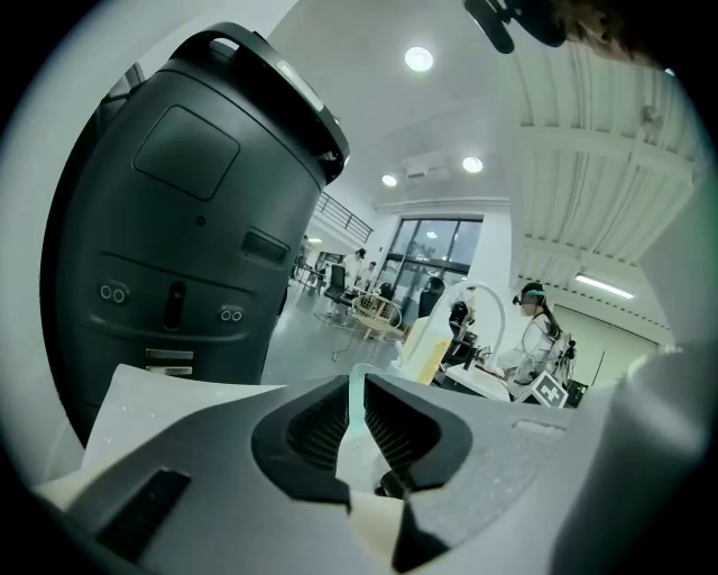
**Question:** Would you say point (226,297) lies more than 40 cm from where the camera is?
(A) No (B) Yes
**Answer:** (A)

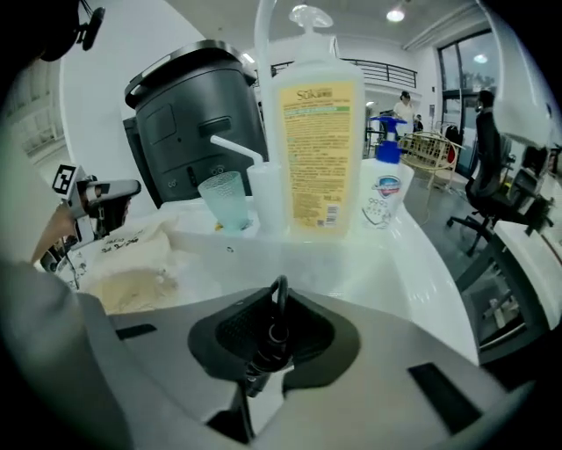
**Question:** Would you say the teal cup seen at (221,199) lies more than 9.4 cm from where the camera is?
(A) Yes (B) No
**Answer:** (A)

